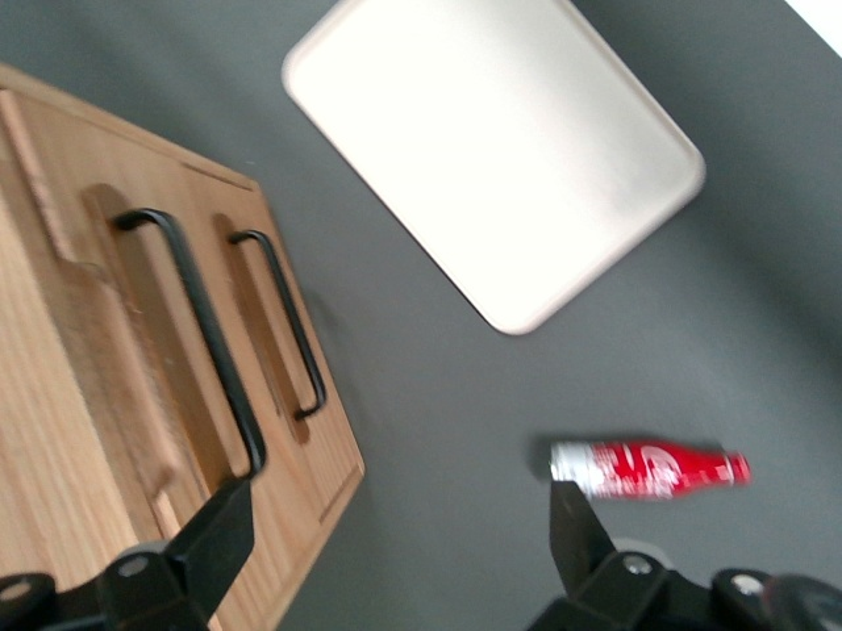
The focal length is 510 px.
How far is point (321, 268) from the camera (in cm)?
56.0
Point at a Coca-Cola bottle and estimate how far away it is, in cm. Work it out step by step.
Location: (641, 469)
Edge pixels: (551, 469), (749, 469)
Apparent span = 749 - 551 = 198 px
Physical span ~ 19.5 cm
Depth = focal length * physical span / apparent span = 510 * 19.5 / 198 = 50.2 cm
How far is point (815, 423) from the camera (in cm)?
52.3
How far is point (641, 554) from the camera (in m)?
0.097
